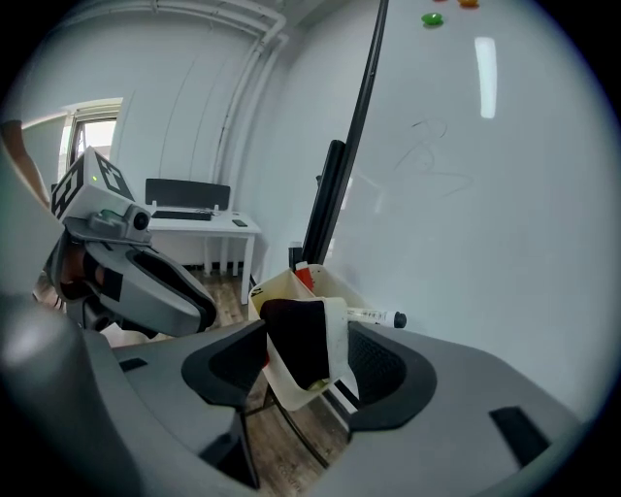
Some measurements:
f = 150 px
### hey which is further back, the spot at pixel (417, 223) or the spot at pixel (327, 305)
My answer is the spot at pixel (417, 223).

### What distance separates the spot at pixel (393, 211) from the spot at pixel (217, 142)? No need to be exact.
About 1625 millimetres apart.

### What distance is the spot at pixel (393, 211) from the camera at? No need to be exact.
I'd say 123 millimetres.

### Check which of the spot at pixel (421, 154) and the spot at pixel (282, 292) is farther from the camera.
The spot at pixel (282, 292) is deeper.

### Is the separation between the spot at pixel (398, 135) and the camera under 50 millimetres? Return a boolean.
false

